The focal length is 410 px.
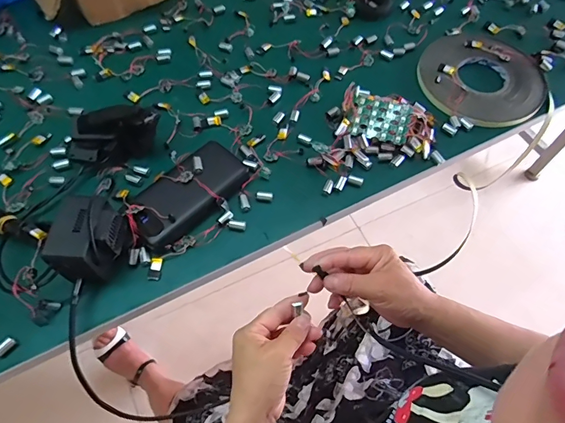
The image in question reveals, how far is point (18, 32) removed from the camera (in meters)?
0.67

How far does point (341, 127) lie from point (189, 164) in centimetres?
20.7

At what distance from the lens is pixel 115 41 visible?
2.177 ft

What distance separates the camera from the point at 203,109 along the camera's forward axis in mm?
603

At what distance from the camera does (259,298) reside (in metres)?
1.12

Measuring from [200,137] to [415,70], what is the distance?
13.66 inches

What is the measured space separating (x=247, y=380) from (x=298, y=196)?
248 mm

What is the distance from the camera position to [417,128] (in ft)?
1.81

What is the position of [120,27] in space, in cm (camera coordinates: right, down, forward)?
(-26.5, -30.1, 68.6)

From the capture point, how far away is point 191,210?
49.7 centimetres

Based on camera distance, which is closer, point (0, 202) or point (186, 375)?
point (0, 202)

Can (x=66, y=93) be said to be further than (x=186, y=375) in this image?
No

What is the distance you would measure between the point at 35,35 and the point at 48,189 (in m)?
0.30

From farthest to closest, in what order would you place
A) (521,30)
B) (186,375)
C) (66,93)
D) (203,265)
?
(186,375)
(521,30)
(66,93)
(203,265)

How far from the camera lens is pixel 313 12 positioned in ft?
2.31

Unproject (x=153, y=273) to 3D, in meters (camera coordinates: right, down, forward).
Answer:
(-0.147, 0.071, 0.474)

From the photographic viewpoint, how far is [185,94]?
615mm

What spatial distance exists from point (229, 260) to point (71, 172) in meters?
0.24

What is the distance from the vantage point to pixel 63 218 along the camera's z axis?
432mm

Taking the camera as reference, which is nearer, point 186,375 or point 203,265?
point 203,265

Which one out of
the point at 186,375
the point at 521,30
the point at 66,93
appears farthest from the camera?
the point at 186,375

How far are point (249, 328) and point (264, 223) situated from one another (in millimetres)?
164

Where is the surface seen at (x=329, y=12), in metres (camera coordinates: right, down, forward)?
(0.083, -0.344, 0.707)
